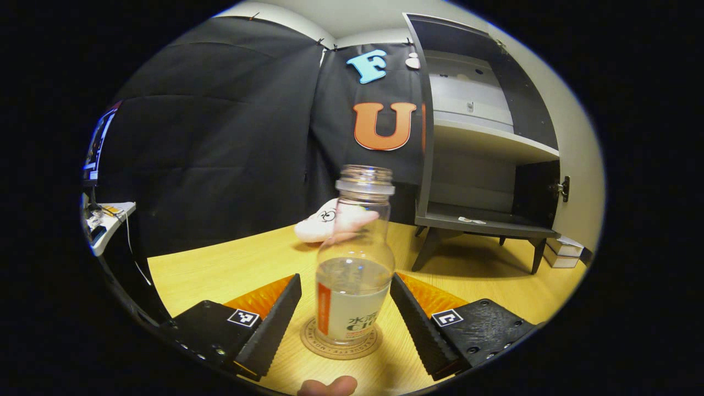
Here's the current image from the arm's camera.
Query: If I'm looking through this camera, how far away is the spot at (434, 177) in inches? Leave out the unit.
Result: 19.6
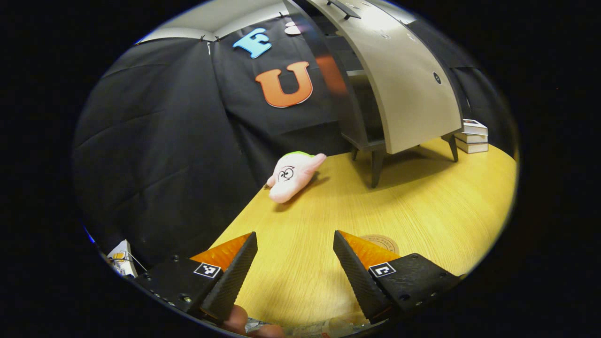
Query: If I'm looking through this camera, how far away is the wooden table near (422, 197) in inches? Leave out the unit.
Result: 9.8
